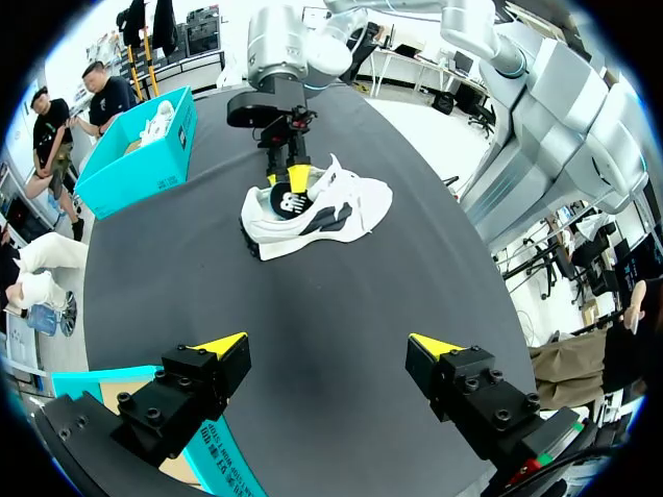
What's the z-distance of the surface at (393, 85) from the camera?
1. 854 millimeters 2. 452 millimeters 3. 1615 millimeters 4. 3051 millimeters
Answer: 4.
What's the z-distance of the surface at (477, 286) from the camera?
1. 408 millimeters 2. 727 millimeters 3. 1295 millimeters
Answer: 1.
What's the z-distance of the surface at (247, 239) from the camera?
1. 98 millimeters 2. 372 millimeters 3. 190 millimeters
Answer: 2.
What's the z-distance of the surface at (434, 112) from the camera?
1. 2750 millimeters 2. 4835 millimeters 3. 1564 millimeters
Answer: 1.
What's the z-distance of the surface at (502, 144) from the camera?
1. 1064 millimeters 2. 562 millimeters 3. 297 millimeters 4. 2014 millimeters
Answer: 2.
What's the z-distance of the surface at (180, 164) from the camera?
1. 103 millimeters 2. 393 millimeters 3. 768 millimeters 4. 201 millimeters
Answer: 2.
